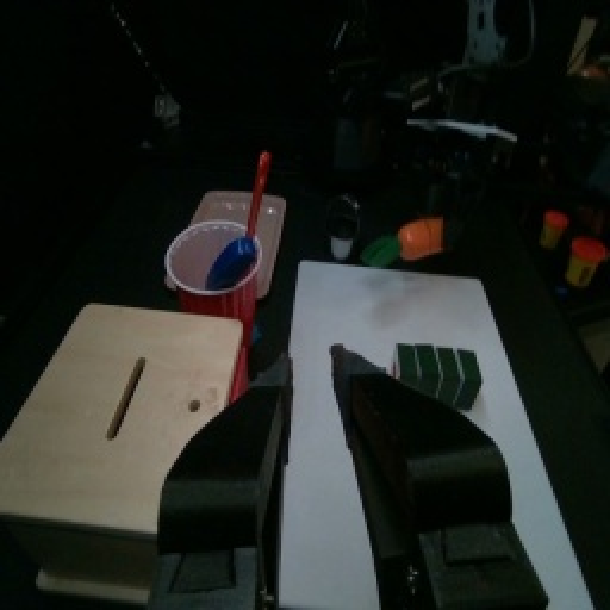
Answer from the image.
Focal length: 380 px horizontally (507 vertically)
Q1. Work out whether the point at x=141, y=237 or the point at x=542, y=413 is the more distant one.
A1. point at x=141, y=237

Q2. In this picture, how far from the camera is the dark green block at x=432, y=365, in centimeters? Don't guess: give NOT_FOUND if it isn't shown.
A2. 38.2

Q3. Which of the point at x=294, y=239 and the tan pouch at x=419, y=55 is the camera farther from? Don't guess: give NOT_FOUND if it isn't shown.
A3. NOT_FOUND

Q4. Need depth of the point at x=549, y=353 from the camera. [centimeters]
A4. 45.0

